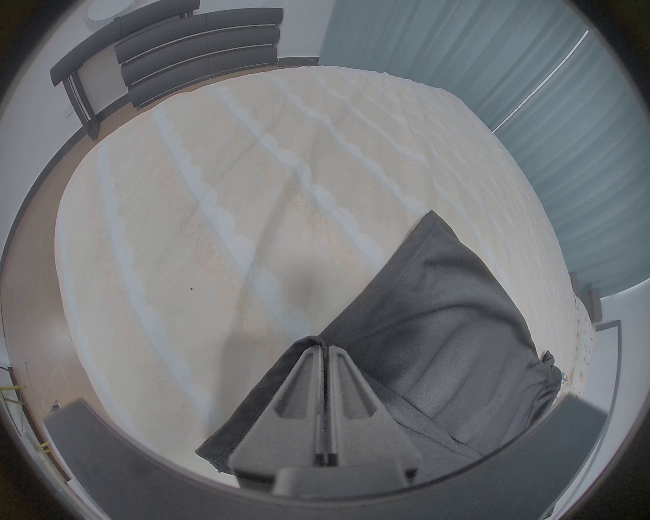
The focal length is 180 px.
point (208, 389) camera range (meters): 0.078
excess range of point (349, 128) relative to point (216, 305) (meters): 0.090
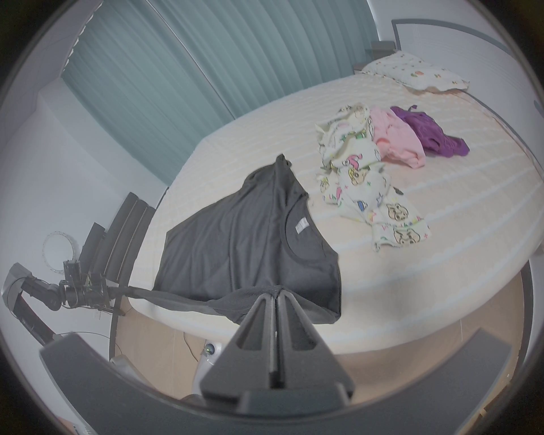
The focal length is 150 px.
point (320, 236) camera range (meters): 0.282
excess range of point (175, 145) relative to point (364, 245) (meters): 1.431
